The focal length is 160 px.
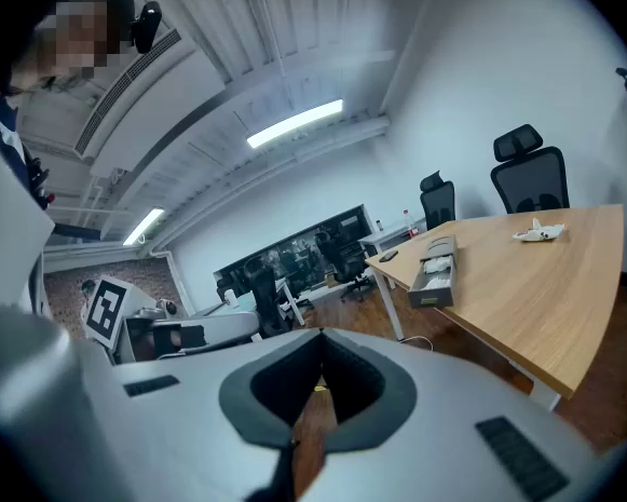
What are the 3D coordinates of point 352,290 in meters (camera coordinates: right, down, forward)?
(0.637, 0.660, 2.602)

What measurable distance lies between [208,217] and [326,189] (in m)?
2.660

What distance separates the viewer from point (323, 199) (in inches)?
123.08

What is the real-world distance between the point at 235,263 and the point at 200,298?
4.526 feet

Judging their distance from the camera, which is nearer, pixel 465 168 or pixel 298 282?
pixel 465 168

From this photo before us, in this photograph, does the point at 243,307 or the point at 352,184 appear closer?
the point at 243,307

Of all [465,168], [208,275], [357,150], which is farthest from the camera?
[208,275]

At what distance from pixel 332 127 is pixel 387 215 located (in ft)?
6.732

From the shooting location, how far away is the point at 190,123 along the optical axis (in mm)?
1264

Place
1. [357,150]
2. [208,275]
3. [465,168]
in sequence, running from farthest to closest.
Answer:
[208,275]
[357,150]
[465,168]

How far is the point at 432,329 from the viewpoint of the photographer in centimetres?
107.5

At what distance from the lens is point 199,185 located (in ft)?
9.116

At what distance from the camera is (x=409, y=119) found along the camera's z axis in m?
1.726

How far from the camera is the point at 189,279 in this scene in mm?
3468

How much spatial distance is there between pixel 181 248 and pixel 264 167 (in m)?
2.922

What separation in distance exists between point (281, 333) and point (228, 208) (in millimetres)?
2937

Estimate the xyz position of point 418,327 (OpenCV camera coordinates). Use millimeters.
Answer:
(903, 670, 1189)

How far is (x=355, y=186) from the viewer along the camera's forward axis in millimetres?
3047

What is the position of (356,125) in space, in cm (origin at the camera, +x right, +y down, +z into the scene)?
(68.4, -204.9, 223.3)

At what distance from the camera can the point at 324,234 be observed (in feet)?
7.772

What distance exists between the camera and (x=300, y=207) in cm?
317.4

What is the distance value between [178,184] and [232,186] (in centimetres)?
111.4
